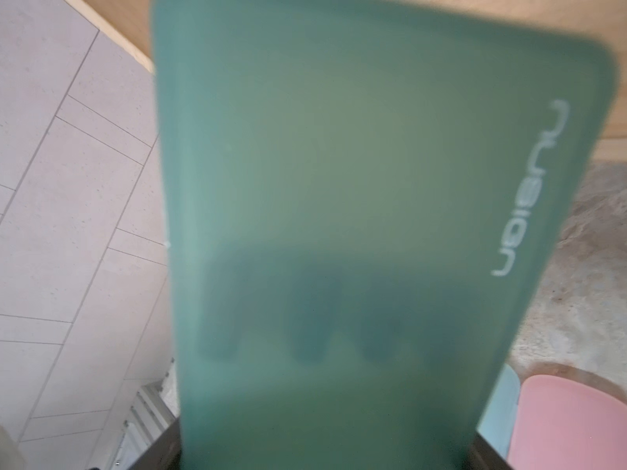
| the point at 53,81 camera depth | 43.0 centimeters |
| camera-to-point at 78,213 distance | 46.9 centimeters |
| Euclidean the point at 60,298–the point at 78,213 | 14.2 centimeters |
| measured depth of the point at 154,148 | 55.0 centimeters |
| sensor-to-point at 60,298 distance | 46.5 centimeters |
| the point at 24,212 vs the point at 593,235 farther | the point at 24,212 |
